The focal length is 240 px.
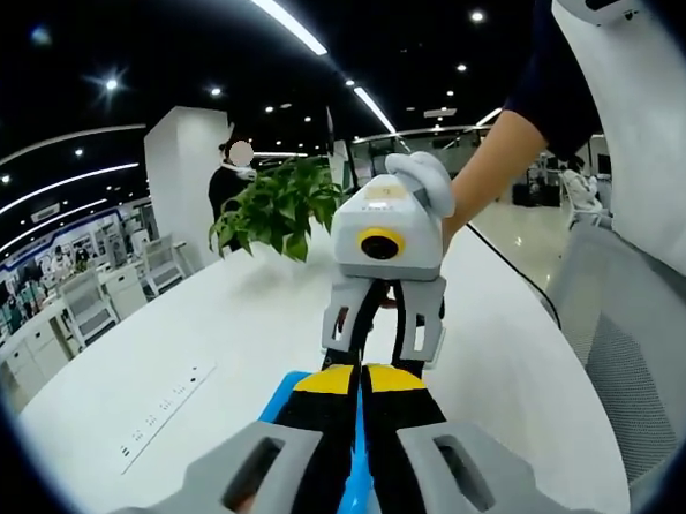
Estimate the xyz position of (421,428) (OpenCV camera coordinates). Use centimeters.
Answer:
(2.1, 4.9, 5.4)

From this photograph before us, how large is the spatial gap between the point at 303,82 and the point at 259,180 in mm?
3617

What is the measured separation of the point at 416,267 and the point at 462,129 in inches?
244.93

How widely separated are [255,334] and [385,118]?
5789mm

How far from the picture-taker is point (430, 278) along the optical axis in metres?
0.164

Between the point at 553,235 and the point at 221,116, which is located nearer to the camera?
the point at 553,235

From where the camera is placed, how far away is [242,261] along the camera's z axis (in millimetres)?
1009

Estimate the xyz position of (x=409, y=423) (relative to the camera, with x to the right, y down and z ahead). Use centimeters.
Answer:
(1.9, 4.9, 5.8)

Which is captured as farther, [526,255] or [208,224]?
[208,224]

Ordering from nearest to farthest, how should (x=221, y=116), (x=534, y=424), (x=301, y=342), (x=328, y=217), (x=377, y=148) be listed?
(x=534, y=424), (x=301, y=342), (x=328, y=217), (x=221, y=116), (x=377, y=148)

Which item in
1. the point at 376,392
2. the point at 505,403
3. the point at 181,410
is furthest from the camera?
the point at 181,410

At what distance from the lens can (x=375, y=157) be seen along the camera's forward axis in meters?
5.534

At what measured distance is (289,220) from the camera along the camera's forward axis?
60.3 cm

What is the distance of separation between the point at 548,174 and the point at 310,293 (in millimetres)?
5718

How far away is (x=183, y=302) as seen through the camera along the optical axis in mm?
663

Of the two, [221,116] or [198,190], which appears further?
[221,116]

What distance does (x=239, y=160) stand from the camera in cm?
143.7

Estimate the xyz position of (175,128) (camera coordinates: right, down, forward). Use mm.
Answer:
(-2193, -1639, 2268)

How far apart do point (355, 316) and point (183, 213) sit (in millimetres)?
3213

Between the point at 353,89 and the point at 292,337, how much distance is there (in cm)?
445.5

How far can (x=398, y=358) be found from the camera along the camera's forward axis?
145 mm

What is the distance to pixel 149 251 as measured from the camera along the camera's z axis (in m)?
2.025

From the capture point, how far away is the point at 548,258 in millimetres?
2070
